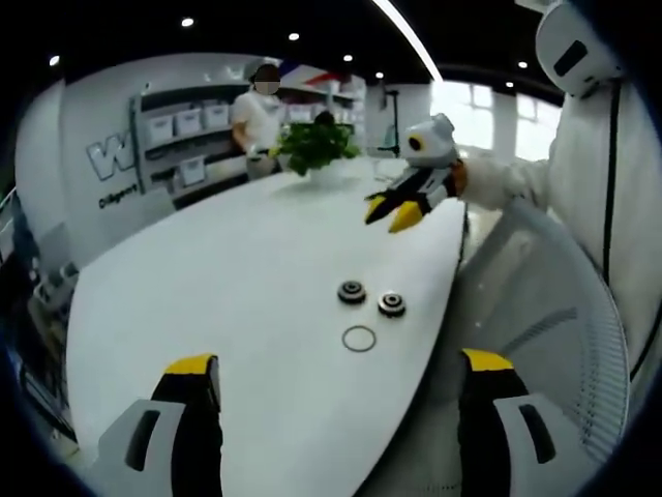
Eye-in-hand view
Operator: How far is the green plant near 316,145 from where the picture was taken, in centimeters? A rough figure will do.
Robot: 81 centimeters
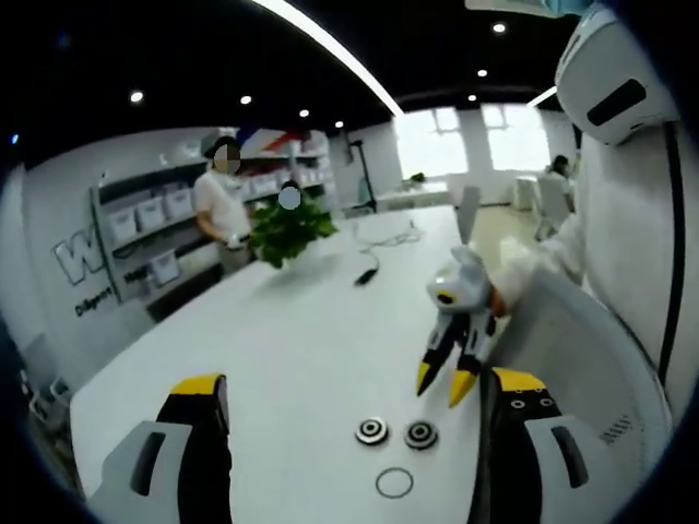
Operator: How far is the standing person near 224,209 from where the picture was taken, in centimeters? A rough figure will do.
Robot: 138 centimeters
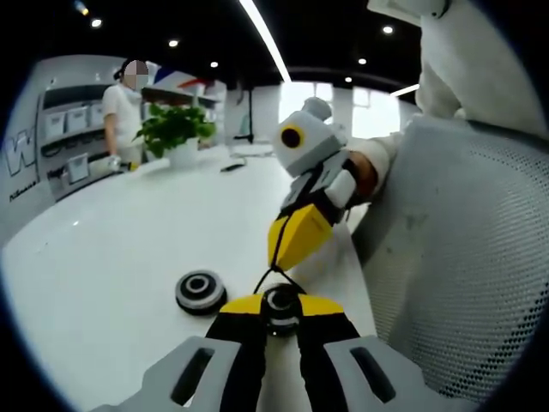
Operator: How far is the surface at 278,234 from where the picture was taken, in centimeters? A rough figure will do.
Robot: 14 centimeters
